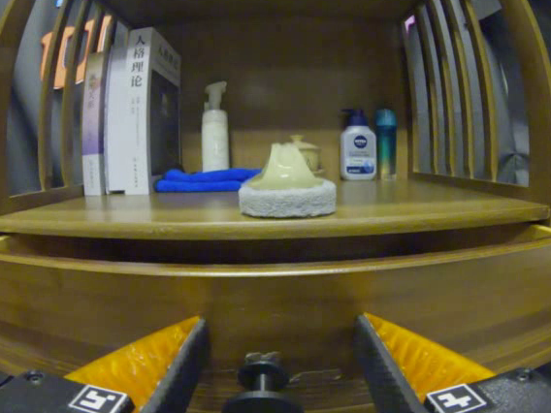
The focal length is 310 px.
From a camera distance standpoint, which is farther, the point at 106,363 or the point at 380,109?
the point at 380,109

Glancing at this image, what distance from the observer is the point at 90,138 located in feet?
1.235

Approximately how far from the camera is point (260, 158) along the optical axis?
1.811 ft

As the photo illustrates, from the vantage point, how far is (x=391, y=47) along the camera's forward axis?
1.656ft

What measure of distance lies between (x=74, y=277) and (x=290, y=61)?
1.741 ft

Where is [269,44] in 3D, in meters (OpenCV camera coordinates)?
(-0.014, -0.345, 0.506)

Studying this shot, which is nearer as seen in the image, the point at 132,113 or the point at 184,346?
the point at 184,346

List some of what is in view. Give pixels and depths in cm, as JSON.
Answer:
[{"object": "white pump bottle", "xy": [214, 132], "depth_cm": 49.8}, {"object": "folded blue cloth", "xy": [203, 177], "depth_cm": 43.1}]

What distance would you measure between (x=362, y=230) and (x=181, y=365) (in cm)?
14.2

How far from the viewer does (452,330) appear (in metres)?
0.145

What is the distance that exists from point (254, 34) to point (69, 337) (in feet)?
1.936

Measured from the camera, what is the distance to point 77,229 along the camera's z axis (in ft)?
0.637

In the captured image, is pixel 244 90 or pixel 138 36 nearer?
pixel 138 36

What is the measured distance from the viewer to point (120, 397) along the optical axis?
66 millimetres

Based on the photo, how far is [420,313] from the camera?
0.143 m

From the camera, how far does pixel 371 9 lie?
42.9 centimetres

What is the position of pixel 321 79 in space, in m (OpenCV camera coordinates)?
(0.083, -0.266, 0.522)

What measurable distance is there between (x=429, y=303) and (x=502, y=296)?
5.5 centimetres
